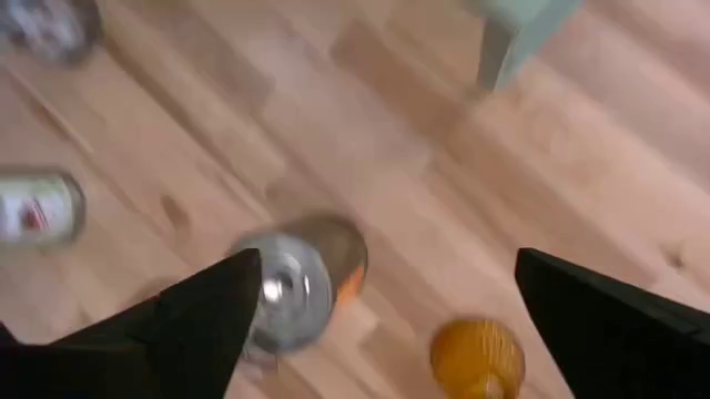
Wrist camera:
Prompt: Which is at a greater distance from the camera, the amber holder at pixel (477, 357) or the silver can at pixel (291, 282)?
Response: The amber holder.

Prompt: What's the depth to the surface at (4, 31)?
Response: 11.1 inches.

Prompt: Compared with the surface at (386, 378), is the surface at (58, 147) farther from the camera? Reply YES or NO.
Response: YES.

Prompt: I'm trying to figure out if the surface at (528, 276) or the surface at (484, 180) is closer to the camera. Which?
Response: The surface at (528, 276).

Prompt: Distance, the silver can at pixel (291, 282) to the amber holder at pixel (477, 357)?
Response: 5.6 inches.

